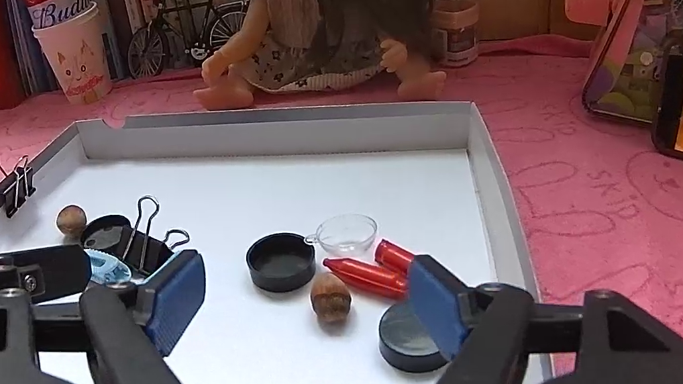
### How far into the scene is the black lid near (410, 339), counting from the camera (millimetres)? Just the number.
184

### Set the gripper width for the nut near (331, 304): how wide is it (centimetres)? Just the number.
1.8

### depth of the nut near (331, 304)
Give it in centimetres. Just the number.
20.4

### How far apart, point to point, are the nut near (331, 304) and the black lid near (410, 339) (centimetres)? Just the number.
3.8

